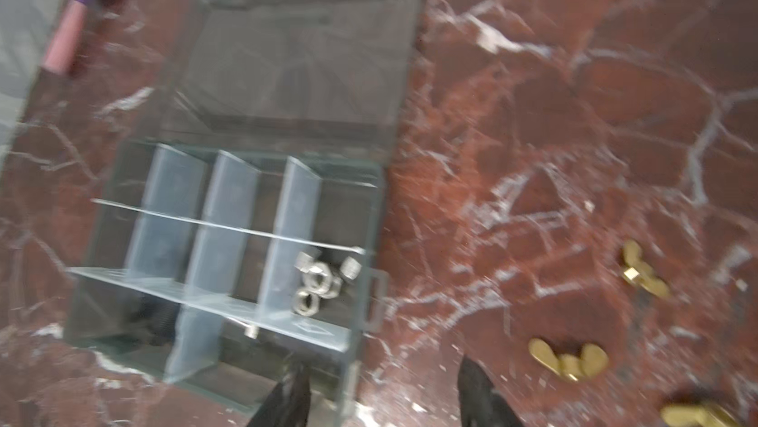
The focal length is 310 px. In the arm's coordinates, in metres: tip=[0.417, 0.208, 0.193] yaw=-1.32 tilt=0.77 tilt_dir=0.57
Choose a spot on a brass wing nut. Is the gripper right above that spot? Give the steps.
Brass wing nut: at (576, 368)
Going straight down, the gripper lands at: (436, 318)
Offset right in the image ≈ 0.097 m
Offset up in the image ≈ -0.029 m
Image right, in the arm's axes = (cos(yaw), sin(yaw)) = (cos(-1.32), sin(-1.32)) = (0.248, -0.969)
Image up, in the arm's axes = (-sin(yaw), cos(yaw)) = (0.969, 0.248)
Move = offset right × image right + offset up × image up = 0.097 × (0.248, -0.969) + (-0.029) × (0.969, 0.248) = (-0.004, -0.101) m
Goal = tip + move = (0.417, 0.208) + (-0.004, -0.101) = (0.413, 0.107) m
Distance to move = √((-0.004)² + (-0.101)²) = 0.101 m
Lined up (within 0.02 m)? 0.101 ≥ 0.02, so no
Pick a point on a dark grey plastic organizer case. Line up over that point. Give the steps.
Dark grey plastic organizer case: at (248, 178)
Going straight down, the gripper lands at: (436, 318)
Offset right in the image ≈ -0.181 m
Offset up in the image ≈ 0.125 m
Image right, in the arm's axes = (cos(yaw), sin(yaw)) = (cos(-1.32), sin(-1.32)) = (0.248, -0.969)
Image up, in the arm's axes = (-sin(yaw), cos(yaw)) = (0.969, 0.248)
Move = offset right × image right + offset up × image up = -0.181 × (0.248, -0.969) + 0.125 × (0.969, 0.248) = (0.076, 0.206) m
Goal = tip + move = (0.417, 0.208) + (0.076, 0.206) = (0.493, 0.414) m
Distance to move = √(0.076² + 0.206²) = 0.220 m
Lined up already (within 0.02 m)? 0.220 ≥ 0.02, so no
